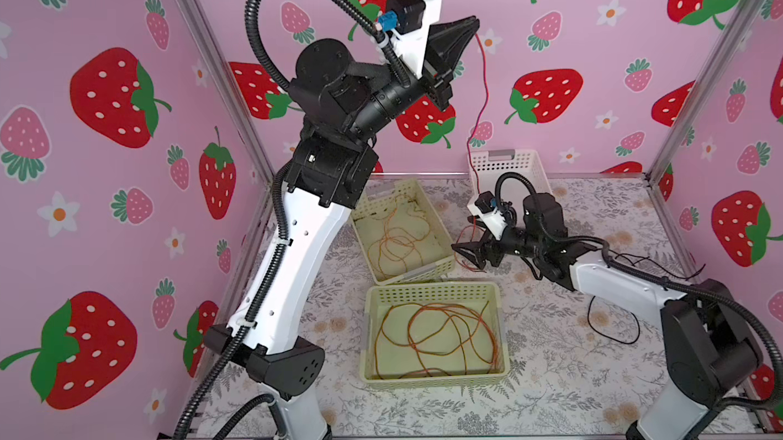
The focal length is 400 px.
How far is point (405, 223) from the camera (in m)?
1.122
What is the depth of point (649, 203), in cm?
118.1
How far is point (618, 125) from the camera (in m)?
1.141
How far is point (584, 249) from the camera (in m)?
0.691
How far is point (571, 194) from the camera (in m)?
1.199
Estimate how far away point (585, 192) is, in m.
1.199
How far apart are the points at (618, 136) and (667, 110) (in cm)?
13.8
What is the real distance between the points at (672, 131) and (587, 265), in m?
0.731
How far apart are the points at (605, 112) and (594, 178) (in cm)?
21.1
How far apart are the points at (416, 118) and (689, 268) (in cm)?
84.6
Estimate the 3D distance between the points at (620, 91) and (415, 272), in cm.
71.2
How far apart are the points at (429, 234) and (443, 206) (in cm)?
11.4
